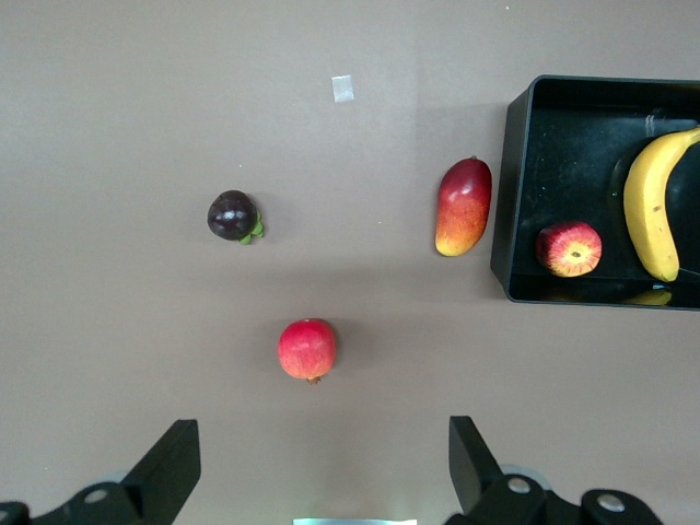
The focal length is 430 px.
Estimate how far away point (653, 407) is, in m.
0.606
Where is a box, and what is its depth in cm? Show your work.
Location: (614, 83)
Edges: (594, 305), (601, 79)
Size in the image = √((601 − 594)² + (305 − 79)²) = 226 px
Actual size ≈ 24.2 cm
Distance from the camera = focal length × actual size ÷ size in the image = 430 × 24.2 ÷ 226 = 46.0 cm
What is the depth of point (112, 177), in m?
0.558
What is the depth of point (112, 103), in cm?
53.6
